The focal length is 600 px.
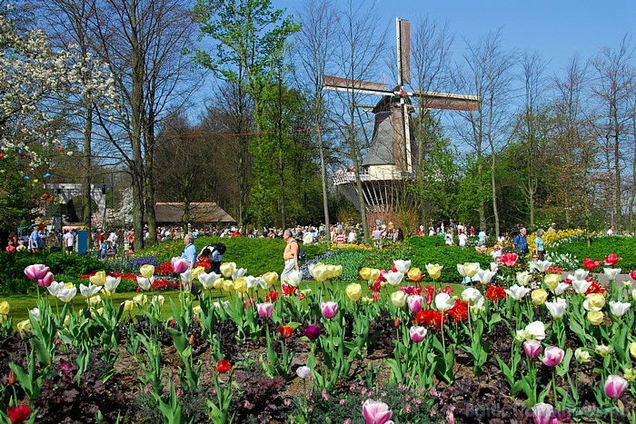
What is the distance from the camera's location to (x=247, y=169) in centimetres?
4297

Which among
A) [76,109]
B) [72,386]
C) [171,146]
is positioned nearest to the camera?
[72,386]

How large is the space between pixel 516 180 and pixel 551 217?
11.4 metres

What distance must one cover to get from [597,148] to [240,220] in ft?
59.1

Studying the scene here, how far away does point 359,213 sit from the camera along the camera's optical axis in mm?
46094

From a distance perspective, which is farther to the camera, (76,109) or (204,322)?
(76,109)

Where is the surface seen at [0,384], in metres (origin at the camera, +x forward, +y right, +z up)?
(3.76, -1.97, -1.07)

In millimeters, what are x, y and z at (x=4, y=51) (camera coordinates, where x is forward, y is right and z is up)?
(12695, -6572, 3377)

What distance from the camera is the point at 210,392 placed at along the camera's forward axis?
3.79 meters

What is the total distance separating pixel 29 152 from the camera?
13273mm

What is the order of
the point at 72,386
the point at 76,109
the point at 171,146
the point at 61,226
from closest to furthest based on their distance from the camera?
the point at 72,386
the point at 76,109
the point at 61,226
the point at 171,146

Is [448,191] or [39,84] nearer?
[39,84]

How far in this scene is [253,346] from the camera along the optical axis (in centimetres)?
507

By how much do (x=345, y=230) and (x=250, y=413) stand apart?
33162mm

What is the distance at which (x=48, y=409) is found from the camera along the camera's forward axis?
352cm

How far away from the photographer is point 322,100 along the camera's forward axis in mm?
28438

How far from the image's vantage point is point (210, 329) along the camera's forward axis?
470 cm

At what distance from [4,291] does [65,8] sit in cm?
1433

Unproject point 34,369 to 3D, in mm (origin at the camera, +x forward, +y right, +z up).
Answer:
(3811, -1789, -991)

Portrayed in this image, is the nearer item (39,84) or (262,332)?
(262,332)

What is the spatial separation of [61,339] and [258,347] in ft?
5.20

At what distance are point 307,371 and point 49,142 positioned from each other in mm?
12692

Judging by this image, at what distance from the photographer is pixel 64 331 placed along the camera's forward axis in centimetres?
470
